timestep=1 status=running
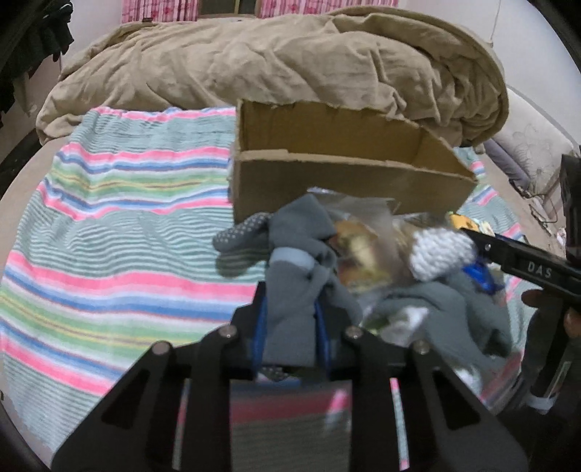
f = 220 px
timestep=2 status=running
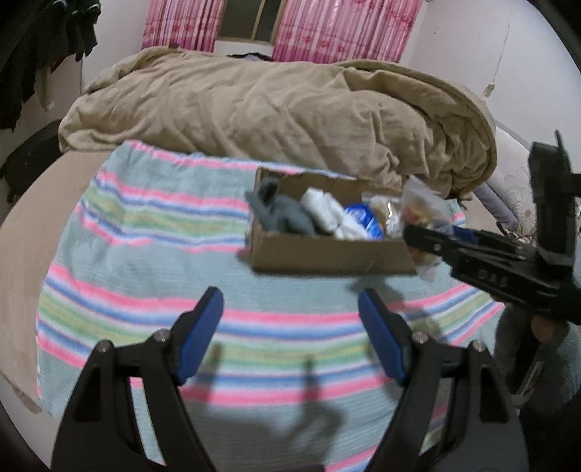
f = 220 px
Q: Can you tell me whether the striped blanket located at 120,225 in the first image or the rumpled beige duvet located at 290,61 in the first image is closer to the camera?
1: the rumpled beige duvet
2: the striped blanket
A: 2
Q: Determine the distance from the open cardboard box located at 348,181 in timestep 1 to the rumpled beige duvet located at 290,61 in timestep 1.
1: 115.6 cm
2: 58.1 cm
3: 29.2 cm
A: 3
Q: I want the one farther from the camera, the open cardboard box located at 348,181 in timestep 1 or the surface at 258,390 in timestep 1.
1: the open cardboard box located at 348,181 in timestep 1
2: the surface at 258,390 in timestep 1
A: 1
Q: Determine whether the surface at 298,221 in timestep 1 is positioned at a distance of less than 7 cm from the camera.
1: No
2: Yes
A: 1
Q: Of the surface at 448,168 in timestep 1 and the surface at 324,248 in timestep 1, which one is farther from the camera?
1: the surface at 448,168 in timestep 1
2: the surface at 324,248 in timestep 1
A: 1
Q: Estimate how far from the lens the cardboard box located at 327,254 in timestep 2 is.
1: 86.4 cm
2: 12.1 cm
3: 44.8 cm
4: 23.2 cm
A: 4
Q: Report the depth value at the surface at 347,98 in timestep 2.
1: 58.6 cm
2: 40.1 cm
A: 2
